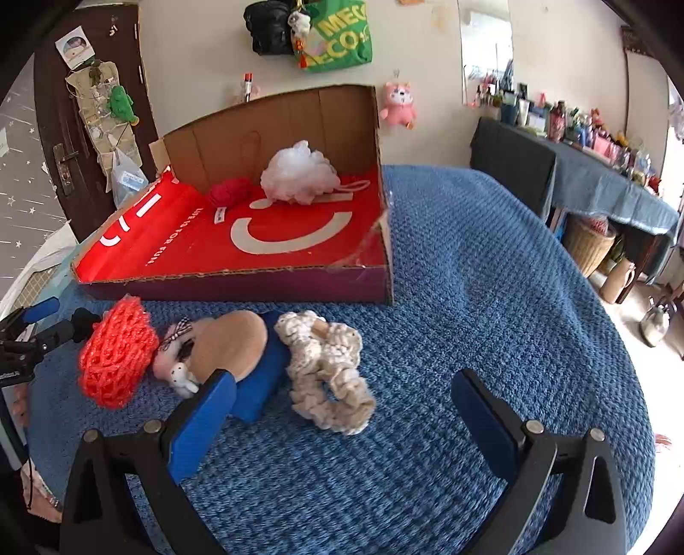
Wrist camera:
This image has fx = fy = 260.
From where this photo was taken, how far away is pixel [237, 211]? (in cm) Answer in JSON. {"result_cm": 30.9}
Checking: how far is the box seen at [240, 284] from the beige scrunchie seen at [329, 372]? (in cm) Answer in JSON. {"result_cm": 8.9}
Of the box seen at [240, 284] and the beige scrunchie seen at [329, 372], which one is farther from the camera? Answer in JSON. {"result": "box"}
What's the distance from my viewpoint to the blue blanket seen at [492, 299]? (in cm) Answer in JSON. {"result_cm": 17.2}
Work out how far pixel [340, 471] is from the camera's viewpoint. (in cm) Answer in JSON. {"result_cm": 10.5}
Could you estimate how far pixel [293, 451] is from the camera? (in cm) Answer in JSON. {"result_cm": 11.4}
